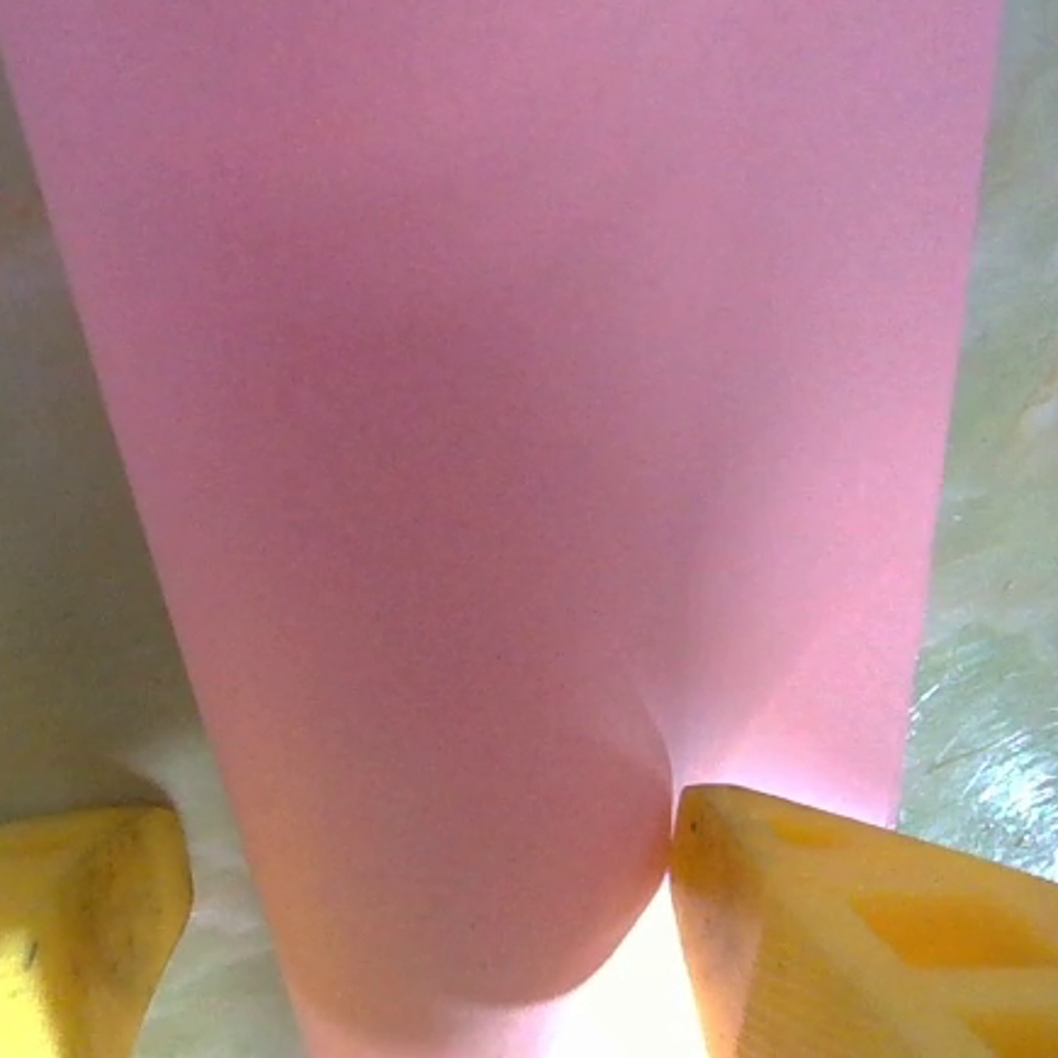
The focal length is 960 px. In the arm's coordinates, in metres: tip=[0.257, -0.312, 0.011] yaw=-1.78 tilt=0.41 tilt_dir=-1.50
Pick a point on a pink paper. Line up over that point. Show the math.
Pink paper: pixel (514, 237)
Going straight down, the gripper lands at: (409, 772)
Error right in the image ≈ 0.008 m
Error up in the image ≈ 0.052 m
Image right, in the arm's axes = (cos(yaw), sin(yaw)) = (cos(-1.78), sin(-1.78)) = (-0.208, -0.978)
Image up, in the arm's axes = (-sin(yaw), cos(yaw)) = (0.978, -0.208)
Move = error right * image right + error up * image up = 0.008 * (-0.208, -0.978) + 0.052 * (0.978, -0.208) = (0.049, -0.019) m
Goal = tip + move = (0.257, -0.312) + (0.049, -0.019) = (0.306, -0.331) m
Length of the move = sqrt(0.049^2 + (-0.019)^2) = 0.053 m
Lined up before the move (within 0.02 m)? 0.053 >= 0.02, so no
